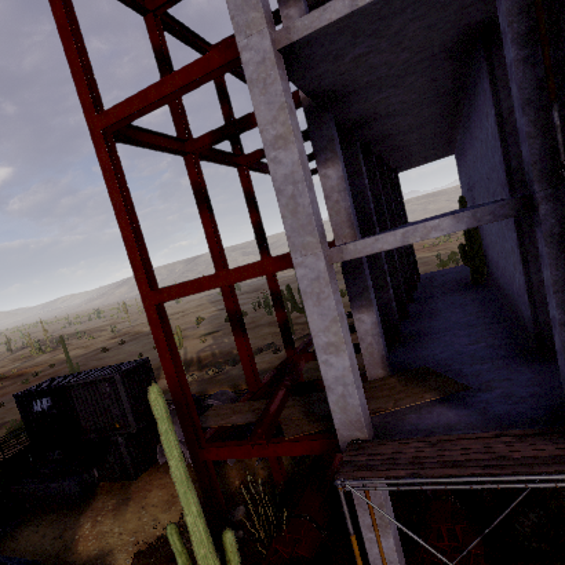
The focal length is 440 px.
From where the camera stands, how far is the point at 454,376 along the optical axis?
457 inches

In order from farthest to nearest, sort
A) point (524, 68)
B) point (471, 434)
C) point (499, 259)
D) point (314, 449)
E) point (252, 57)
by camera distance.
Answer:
point (499, 259), point (314, 449), point (252, 57), point (471, 434), point (524, 68)

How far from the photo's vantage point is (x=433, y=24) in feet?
32.4

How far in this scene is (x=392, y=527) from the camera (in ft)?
29.6

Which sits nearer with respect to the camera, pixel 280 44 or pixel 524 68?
pixel 524 68

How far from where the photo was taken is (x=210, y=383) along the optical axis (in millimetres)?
31608

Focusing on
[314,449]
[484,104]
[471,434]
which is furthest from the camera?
[484,104]

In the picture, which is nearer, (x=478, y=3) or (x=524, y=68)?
(x=524, y=68)

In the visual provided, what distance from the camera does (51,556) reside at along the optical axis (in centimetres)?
1340

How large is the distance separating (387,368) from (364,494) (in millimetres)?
4267

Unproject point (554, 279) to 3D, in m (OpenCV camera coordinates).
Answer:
(4.22, 0.01, 7.48)

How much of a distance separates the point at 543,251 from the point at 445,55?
6654 millimetres

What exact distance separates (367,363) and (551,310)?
553 cm

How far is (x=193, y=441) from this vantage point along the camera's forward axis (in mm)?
10256

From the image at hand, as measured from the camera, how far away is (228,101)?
17631mm

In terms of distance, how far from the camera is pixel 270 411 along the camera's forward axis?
11.2m

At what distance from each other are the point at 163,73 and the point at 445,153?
75.9 feet

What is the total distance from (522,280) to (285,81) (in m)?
7.60

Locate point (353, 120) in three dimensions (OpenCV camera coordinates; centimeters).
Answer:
(220, -514, 1546)

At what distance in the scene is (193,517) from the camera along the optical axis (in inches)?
295

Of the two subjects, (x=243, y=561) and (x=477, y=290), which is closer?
(x=243, y=561)

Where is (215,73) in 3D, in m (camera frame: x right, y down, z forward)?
(-1.38, -4.07, 9.25)

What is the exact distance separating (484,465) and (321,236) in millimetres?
4767
